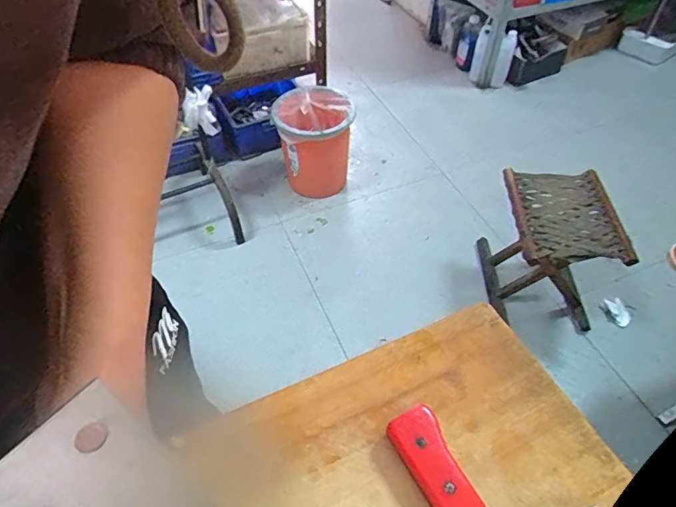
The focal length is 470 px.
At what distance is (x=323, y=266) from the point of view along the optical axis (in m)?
1.336

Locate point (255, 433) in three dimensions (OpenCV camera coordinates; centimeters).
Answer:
(-5.5, 12.0, 31.5)

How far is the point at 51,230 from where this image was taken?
234 millimetres

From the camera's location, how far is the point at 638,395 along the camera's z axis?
3.703ft

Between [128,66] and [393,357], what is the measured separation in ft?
0.830

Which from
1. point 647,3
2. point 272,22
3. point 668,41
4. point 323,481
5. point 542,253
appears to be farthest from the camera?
point 668,41

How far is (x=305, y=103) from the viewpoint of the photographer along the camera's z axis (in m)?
1.428

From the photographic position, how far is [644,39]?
193.3 centimetres

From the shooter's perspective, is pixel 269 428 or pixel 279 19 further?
pixel 279 19

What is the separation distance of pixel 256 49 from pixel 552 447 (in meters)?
1.330

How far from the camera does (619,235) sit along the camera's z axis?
41.68 inches

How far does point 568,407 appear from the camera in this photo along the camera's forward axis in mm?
324

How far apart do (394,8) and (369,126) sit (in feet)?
3.672

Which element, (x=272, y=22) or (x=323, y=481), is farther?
(x=272, y=22)

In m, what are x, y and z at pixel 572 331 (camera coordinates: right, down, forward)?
(0.607, 0.201, 1.227)

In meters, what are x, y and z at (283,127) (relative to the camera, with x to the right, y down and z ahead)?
(-0.154, -0.353, 1.327)

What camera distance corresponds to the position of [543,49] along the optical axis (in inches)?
75.44

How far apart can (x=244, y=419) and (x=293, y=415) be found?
0.033 metres

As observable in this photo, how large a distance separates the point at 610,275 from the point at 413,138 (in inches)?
30.73

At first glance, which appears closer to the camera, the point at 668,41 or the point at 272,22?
the point at 272,22

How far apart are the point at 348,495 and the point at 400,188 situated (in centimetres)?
132.4

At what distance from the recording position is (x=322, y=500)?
11.35 inches

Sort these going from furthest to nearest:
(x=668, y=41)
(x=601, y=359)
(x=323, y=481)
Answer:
(x=668, y=41) → (x=601, y=359) → (x=323, y=481)
